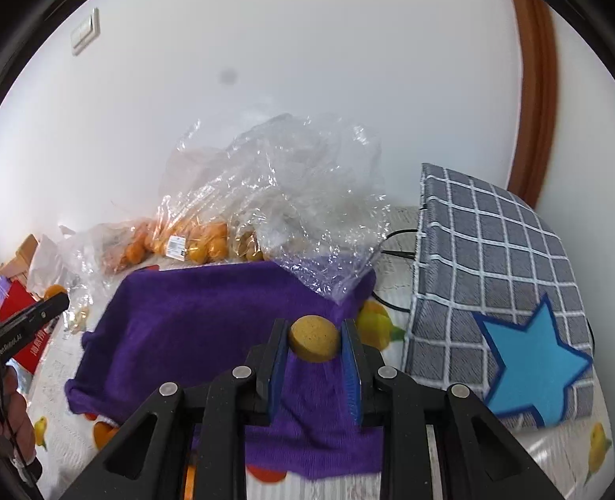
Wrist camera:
### the small yellow-brown round fruit located at (314, 337) or the purple towel located at (190, 327) nearer to camera
A) the small yellow-brown round fruit B) the purple towel
A) the small yellow-brown round fruit

### How much is the distance from the purple towel located at (190, 327) to the spot at (261, 330)?
A) 6.1 centimeters B) 9.3 centimeters C) 4.0 centimeters
B) 9.3 centimeters

### Give me the range from the camera to the spot at (202, 242).
A) 35.5 centimeters B) 68.1 centimeters
A) 35.5 centimeters

### i need the depth for the spot at (195, 342)
A) 52.3 centimeters B) 24.0 centimeters C) 247.8 centimeters D) 113.8 centimeters
B) 24.0 centimeters

### Which of the spot at (261, 330) or the spot at (252, 362) is the shorter distance from the camera?
A) the spot at (261, 330) B) the spot at (252, 362)
B) the spot at (252, 362)

### I need to know which of the spot at (296, 108) and the spot at (263, 439) is farther from the camera.
A) the spot at (263, 439) B) the spot at (296, 108)
B) the spot at (296, 108)

### How far away does the spot at (125, 373) sit from the point where this was shot?
A) 43.8 centimeters B) 20.7 centimeters
B) 20.7 centimeters

